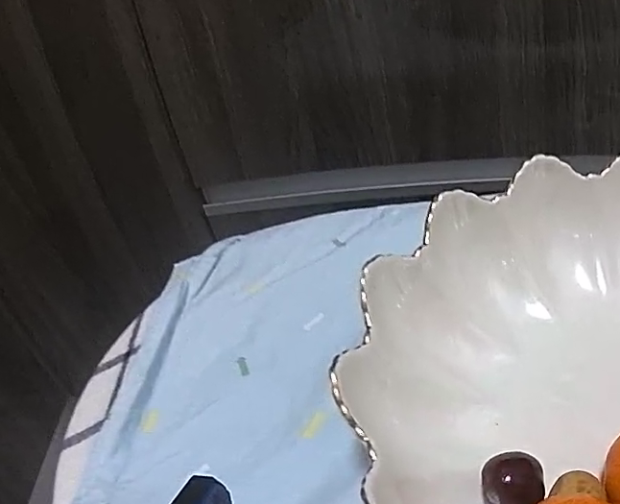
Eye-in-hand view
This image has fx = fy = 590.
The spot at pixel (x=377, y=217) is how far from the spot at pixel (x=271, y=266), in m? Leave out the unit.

0.084

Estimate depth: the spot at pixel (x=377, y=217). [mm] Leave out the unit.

420

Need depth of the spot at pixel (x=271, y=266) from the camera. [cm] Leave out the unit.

40.1

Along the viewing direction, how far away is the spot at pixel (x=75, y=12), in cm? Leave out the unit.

50.6

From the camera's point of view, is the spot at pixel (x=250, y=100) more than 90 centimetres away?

Nope

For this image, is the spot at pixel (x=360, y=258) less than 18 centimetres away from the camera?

Nope

